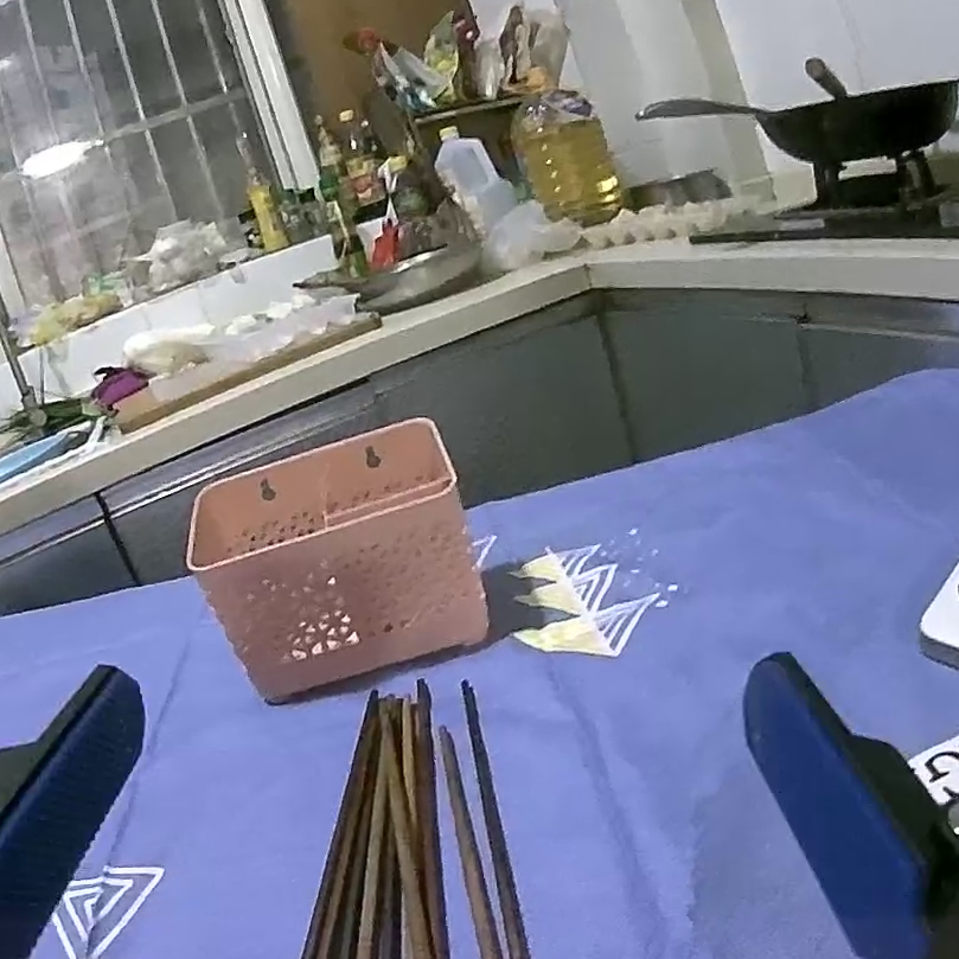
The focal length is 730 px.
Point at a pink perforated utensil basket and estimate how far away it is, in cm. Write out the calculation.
Pixel: (333, 562)
Opposite edges: (208, 599), (465, 524)
Size in the image = √((465 - 208)² + (599 - 524)²) = 268 px
True size ≈ 15.5 cm
Distance from the camera = focal length · true size / size in the image = 730 · 15.5 / 268 = 42.2 cm
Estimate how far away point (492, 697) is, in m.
0.387
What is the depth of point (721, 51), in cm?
114.7
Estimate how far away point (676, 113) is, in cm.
71.2
